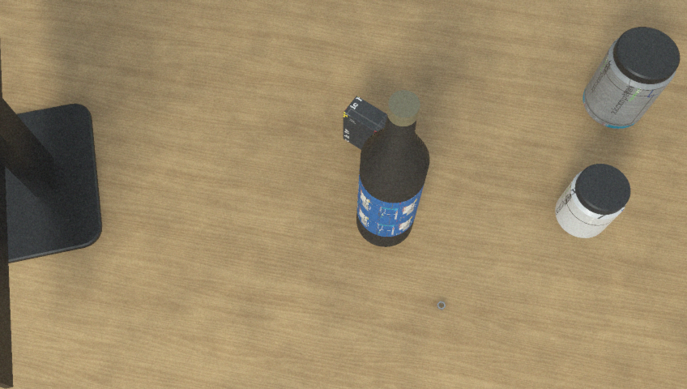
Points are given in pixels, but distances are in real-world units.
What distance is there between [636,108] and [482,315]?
0.349m

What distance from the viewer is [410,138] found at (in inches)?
27.03

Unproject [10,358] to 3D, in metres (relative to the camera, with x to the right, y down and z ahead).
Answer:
(-0.359, 0.177, 0.745)

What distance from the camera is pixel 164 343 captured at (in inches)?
33.78

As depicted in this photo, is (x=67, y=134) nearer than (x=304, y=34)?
Yes

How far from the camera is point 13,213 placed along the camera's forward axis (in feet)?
3.000

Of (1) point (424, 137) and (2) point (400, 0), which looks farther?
(2) point (400, 0)

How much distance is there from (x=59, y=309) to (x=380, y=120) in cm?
47.4

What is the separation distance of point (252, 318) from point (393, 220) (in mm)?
221

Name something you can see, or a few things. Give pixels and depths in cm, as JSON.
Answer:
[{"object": "bottle", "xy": [392, 174], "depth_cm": 72.5}, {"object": "jar", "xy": [631, 77], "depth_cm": 87.6}]

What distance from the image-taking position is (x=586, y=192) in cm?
84.0

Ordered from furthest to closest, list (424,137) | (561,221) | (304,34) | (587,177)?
1. (304,34)
2. (424,137)
3. (561,221)
4. (587,177)

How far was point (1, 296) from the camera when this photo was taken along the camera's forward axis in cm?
75.3

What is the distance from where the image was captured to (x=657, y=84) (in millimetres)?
881

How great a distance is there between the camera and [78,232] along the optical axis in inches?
35.60

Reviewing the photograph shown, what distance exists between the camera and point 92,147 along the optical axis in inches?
37.60

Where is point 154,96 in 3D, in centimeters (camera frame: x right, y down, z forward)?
(-27.4, -14.2, 99.9)

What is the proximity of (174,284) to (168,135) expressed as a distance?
21.9cm
